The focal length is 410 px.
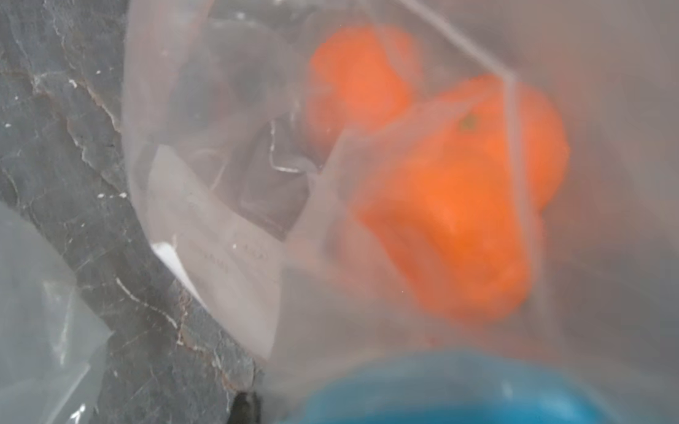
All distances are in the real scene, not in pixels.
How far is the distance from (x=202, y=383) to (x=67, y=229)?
8.5cm

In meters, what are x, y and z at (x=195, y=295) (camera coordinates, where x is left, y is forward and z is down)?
(0.066, 0.183, 0.035)

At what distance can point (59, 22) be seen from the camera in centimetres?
19.3

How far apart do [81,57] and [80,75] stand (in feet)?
0.034

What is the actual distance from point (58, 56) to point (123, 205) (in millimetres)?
84

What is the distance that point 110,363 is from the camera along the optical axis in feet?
0.511

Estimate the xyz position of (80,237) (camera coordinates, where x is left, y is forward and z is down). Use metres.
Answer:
(0.113, 0.165, 0.011)

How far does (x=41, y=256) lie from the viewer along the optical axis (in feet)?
0.508

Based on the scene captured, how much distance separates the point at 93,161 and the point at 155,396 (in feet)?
0.335

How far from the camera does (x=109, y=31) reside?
206 mm

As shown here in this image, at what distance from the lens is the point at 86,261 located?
0.534 feet

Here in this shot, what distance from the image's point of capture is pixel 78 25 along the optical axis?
19.7 cm

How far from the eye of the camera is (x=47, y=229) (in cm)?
15.9

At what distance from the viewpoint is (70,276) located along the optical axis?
15.8cm

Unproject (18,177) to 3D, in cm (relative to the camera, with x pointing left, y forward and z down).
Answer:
(14.1, 15.9, -1.4)

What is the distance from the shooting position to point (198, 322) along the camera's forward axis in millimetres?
179
